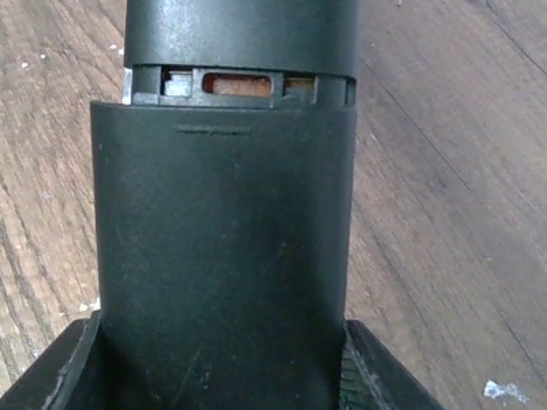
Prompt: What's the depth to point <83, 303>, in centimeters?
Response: 24.2 cm

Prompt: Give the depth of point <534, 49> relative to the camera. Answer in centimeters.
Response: 41.7 cm

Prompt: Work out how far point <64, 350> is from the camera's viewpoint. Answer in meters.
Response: 0.080 m

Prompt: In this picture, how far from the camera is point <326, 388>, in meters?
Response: 0.086 m

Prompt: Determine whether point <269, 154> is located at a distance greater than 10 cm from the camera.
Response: no

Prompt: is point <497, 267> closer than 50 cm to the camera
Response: yes

